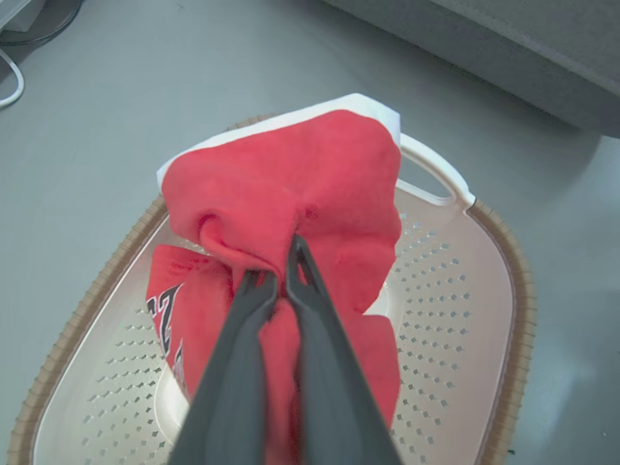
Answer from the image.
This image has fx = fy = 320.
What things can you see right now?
I can see a red cloth with some white and black on it, dark gripper fingers, a pale perforated basket, a grey floor, a dark grey block-like surface and some cables.

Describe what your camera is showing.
My dark gripper fingers are pinching a piece of red fabric above a pale, hole-patterned basket that sits on a grey floor.

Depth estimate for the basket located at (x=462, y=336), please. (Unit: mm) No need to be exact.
Around 230 mm.

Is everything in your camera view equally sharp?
No, the nearest parts are blurry.

